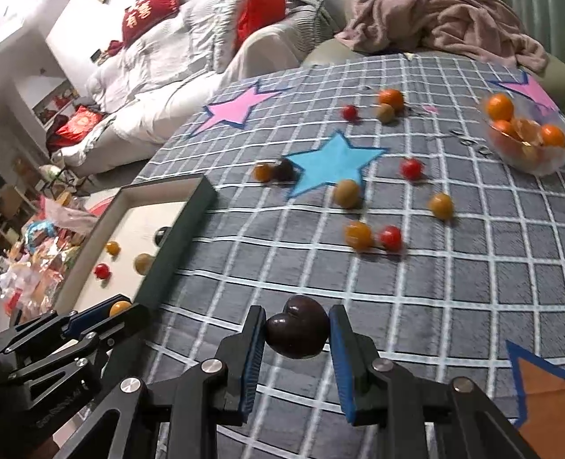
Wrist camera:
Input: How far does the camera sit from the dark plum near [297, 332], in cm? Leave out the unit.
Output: 10.5
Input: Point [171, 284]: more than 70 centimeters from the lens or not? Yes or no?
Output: No
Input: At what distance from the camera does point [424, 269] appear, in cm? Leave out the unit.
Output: 19.2
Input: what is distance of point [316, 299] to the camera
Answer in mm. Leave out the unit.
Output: 210
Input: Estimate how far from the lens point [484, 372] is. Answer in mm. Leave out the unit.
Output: 127
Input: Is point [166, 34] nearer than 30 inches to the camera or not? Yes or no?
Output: No
